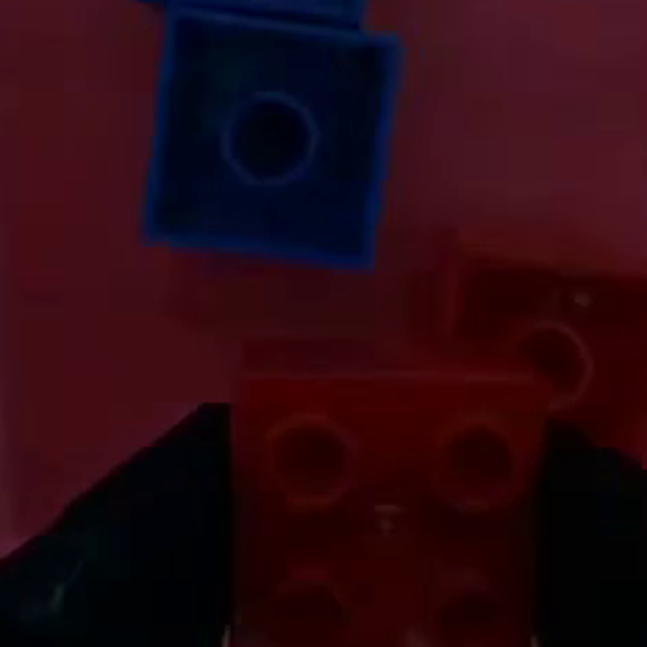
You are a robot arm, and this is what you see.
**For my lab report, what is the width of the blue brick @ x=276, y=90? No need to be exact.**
about 3 cm

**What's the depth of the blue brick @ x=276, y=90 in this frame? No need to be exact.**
about 13 cm

